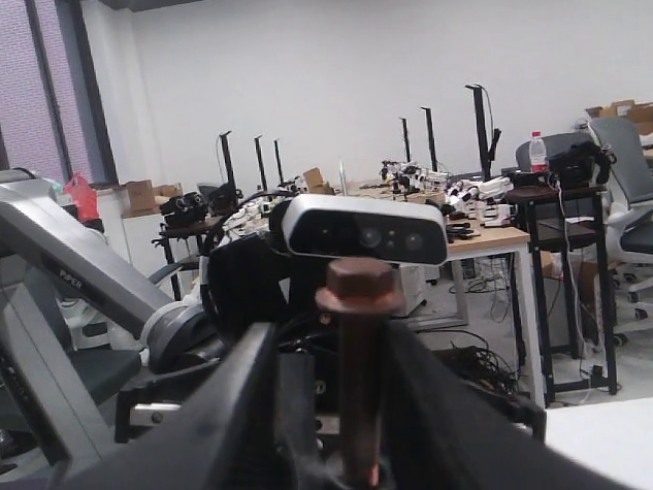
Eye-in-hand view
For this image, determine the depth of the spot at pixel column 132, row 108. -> Approximately 505.7 centimetres
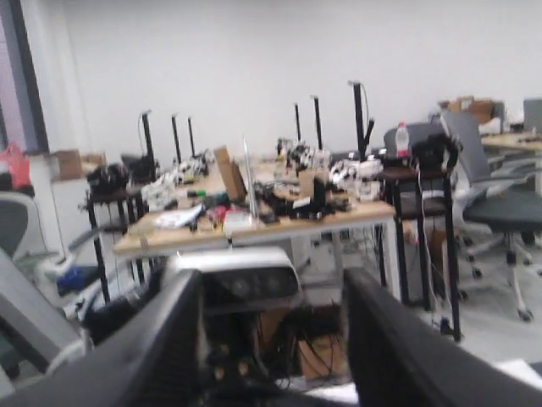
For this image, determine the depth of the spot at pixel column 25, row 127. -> Approximately 448.4 centimetres
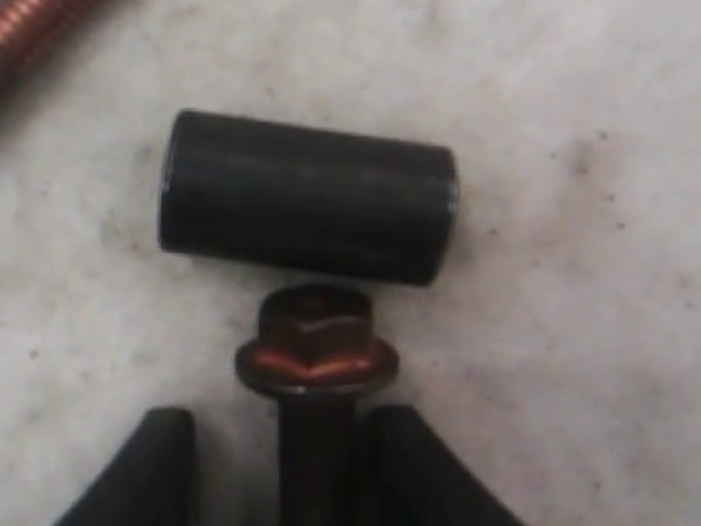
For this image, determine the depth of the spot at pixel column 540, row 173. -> Approximately 11.7 centimetres
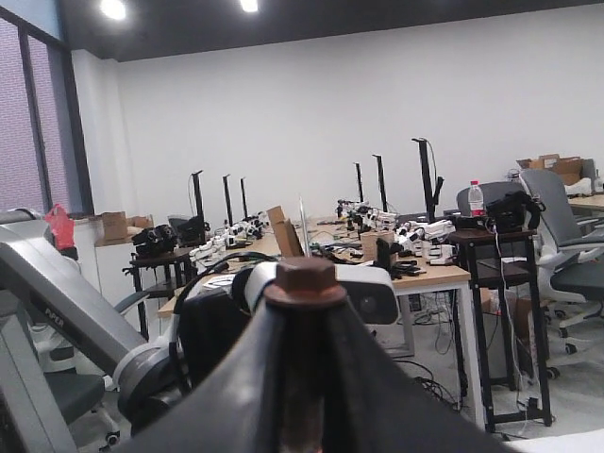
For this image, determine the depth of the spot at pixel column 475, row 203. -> Approximately 223.6 centimetres
